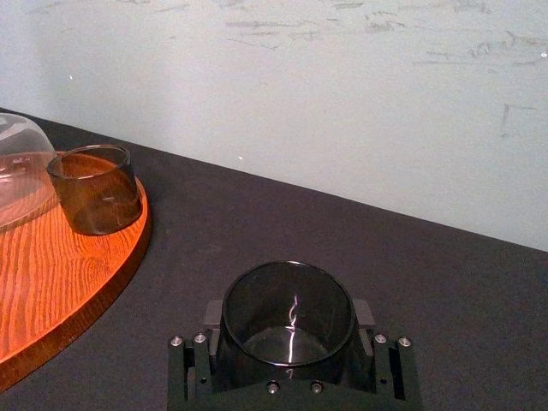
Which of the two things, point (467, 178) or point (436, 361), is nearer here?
point (436, 361)

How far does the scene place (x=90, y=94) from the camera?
48.9 cm

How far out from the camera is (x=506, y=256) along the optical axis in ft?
0.929

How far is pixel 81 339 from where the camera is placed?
21.3 cm

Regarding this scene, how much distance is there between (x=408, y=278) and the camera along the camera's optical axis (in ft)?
0.857

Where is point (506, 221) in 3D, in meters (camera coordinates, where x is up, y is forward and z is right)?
(-0.010, 0.305, 0.211)

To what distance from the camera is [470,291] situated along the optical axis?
9.86 inches

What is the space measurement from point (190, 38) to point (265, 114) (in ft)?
0.383

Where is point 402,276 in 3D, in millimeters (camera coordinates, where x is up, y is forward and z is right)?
(-51, 264, 99)

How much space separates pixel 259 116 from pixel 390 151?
146mm

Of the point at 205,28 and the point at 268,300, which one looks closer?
the point at 268,300

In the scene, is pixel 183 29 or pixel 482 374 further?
pixel 183 29

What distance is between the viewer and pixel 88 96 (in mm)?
493

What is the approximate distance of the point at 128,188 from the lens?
11.74 inches

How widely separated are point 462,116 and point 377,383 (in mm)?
239

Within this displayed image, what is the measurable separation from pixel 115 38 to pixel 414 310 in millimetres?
452

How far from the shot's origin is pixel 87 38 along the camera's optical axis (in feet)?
1.441

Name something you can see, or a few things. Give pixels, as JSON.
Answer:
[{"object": "glass", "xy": [288, 309]}]
